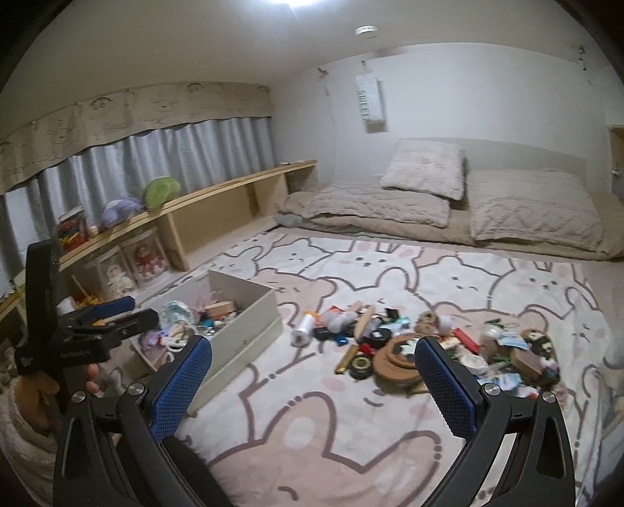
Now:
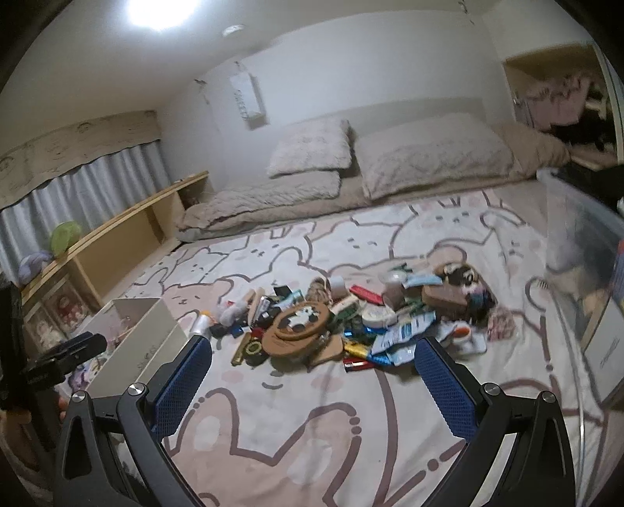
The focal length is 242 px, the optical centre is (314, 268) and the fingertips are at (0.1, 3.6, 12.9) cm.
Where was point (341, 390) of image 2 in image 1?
[433, 421]
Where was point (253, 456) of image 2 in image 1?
[344, 462]
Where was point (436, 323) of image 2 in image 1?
[518, 385]
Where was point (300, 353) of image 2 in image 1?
[407, 381]
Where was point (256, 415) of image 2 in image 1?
[354, 427]
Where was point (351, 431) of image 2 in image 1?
[433, 456]
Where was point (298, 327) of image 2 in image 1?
[410, 357]
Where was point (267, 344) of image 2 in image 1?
[378, 364]
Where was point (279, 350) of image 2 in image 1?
[390, 374]
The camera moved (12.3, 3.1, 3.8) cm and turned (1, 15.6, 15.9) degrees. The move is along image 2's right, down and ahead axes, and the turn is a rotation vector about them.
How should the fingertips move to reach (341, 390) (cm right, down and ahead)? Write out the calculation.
Same point in image 1: (433, 421)
Lens distortion: too large to triangulate
Depth by eye ≈ 29.1 cm
Right of the camera ≈ 3.7 cm
Down from the camera ≈ 16.3 cm
From the fingertips = (right, down, depth) − fingertips = (3.7, 16.3, 29.1) − (0.1, 3.6, 12.9) = (3.6, 12.7, 16.2) cm
If I closed now, would that point be between the fingertips? no
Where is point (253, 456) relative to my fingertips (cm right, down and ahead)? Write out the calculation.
Same point in image 1: (344, 462)
Lens distortion: too large to triangulate
Depth by eye ≈ 22.4 cm
Right of the camera ≈ -7.5 cm
Down from the camera ≈ 23.3 cm
From the fingertips = (right, down, depth) − fingertips = (-7.5, 23.3, 22.4) − (0.1, 3.6, 12.9) = (-7.6, 19.7, 9.5) cm
If I closed now, would that point be between the fingertips? no
